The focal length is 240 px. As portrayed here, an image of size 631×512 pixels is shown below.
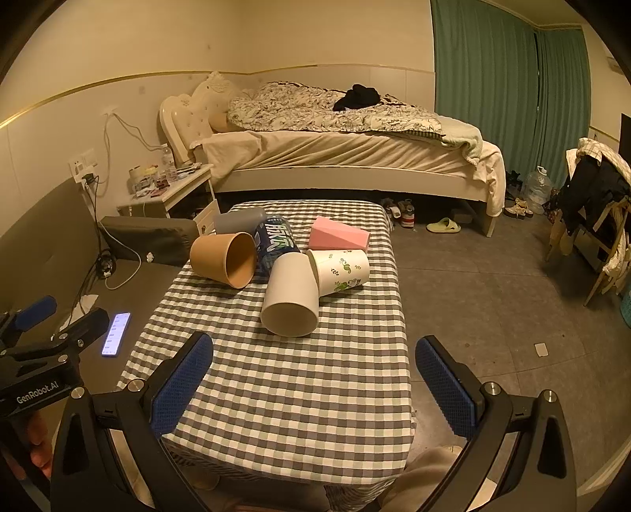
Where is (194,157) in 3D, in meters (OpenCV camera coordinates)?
(-0.801, -0.711, 1.361)

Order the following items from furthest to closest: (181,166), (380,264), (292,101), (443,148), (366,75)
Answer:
1. (366,75)
2. (292,101)
3. (181,166)
4. (443,148)
5. (380,264)

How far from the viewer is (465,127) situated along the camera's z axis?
3.507 ft

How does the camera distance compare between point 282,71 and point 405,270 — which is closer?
point 405,270

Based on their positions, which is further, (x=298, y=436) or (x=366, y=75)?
(x=366, y=75)

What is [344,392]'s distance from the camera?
0.244 metres

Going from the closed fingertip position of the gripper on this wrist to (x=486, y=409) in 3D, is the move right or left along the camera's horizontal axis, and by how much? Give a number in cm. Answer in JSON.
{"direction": "right", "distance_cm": 5.6}

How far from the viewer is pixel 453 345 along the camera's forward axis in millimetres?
791

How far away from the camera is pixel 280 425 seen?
216 millimetres

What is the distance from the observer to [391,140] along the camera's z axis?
1.119 metres

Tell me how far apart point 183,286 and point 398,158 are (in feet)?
3.965

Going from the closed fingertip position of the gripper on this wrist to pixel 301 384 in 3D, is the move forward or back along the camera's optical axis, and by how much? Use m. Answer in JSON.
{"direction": "forward", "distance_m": 0.126}

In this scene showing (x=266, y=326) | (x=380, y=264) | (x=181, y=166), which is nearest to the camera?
(x=266, y=326)

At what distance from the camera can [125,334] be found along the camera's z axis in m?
0.531

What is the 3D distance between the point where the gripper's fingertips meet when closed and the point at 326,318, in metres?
0.205

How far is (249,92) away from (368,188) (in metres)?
1.872

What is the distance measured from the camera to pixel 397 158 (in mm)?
1172

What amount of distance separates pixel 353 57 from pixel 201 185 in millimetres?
2106

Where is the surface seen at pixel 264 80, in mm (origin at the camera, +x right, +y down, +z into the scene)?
(-564, -2069, 2103)

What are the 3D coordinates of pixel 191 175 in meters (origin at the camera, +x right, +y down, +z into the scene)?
(-0.649, -0.469, 1.097)

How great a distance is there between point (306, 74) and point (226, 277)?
2.687 m

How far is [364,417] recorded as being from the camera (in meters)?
0.218

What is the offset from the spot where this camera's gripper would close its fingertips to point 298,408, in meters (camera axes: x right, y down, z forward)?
(-0.019, 0.121, 0.103)

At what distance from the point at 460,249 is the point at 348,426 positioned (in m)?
1.344

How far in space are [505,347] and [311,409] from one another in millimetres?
949

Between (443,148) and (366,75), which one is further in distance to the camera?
(366,75)

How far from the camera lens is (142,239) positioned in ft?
2.511
